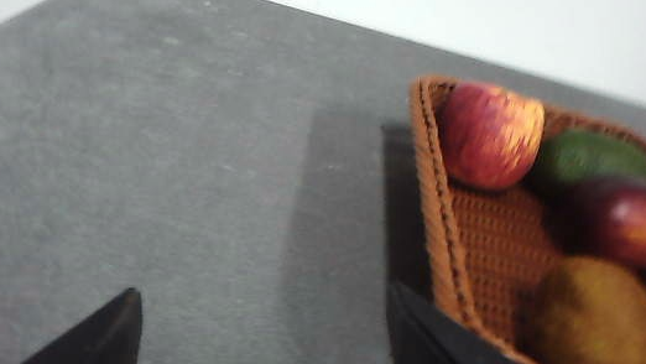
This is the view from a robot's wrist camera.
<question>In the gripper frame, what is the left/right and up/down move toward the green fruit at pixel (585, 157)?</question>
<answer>Right: 0.217 m / down: 0.059 m.</answer>
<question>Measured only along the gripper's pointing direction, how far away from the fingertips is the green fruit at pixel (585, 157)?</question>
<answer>0.259 m.</answer>
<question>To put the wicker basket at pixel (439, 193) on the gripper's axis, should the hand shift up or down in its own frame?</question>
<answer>Down.</answer>
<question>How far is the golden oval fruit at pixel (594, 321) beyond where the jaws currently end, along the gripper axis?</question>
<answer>0.110 m.</answer>
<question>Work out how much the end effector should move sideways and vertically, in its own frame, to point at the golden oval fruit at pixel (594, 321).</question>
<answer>Right: 0.148 m / down: 0.084 m.</answer>
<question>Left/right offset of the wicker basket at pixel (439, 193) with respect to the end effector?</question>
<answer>Right: 0.092 m.</answer>
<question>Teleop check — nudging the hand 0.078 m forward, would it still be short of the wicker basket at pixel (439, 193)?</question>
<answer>Yes.</answer>
